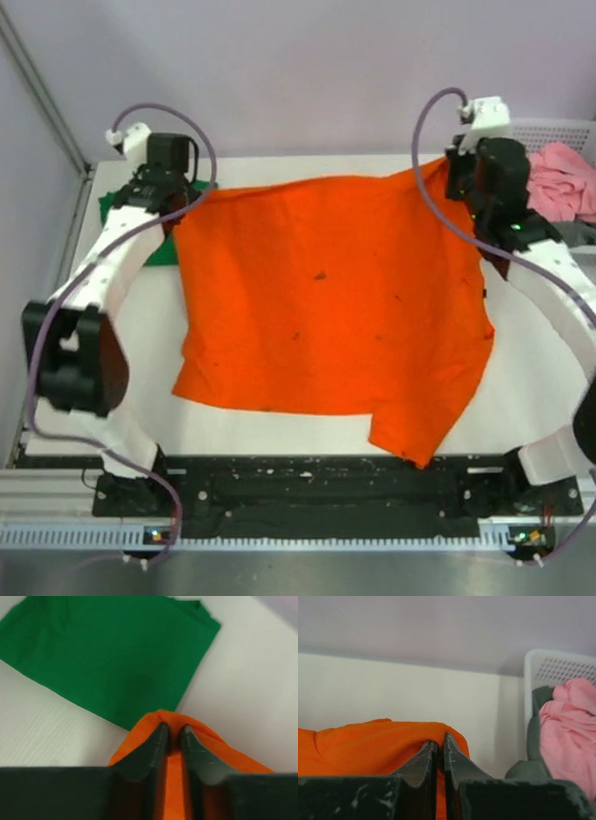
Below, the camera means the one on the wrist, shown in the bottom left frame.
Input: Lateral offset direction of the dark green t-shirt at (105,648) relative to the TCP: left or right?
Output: Left for the dark green t-shirt at (105,648).
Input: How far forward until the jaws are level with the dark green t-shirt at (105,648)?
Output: About 169mm along the axis.
